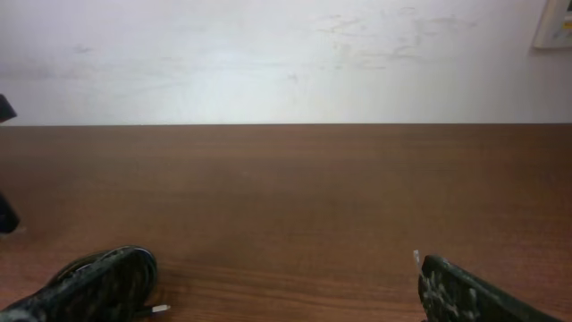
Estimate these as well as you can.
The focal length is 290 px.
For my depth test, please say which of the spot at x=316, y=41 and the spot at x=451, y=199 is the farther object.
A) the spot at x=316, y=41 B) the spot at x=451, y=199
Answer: A
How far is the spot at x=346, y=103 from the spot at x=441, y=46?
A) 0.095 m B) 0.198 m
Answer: B
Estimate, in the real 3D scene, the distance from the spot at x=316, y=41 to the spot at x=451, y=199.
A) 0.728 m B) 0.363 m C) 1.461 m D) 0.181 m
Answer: B
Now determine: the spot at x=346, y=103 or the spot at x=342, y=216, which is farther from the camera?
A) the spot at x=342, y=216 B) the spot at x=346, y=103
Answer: B
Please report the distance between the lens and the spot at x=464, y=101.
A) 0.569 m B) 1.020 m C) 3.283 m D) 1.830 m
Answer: A
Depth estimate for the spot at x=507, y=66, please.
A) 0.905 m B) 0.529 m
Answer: B
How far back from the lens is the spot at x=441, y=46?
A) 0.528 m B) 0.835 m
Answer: A
